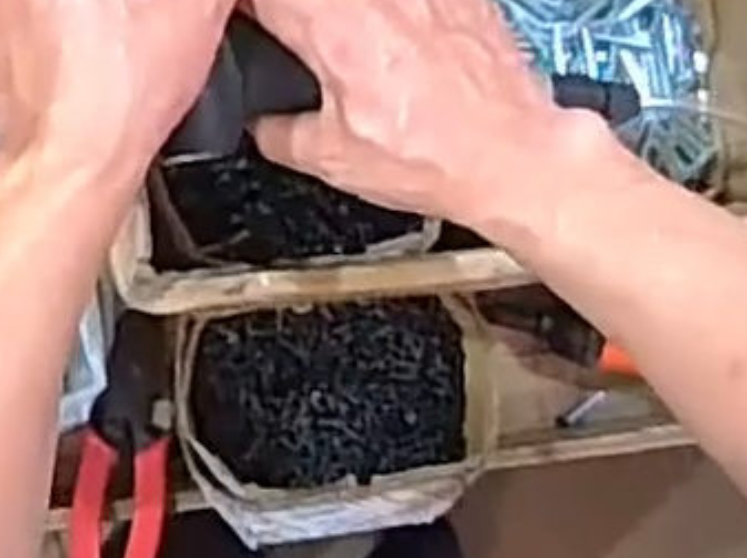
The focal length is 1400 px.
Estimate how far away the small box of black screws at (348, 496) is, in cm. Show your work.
Endpoints: (176, 424), (498, 424)
Physical size ≈ 18.3 cm
Size in the image = 498 - 176 = 322 px
Distance from the camera = focal length · physical size / size in the image = 1400 · 18.3 / 322 = 79.6 cm
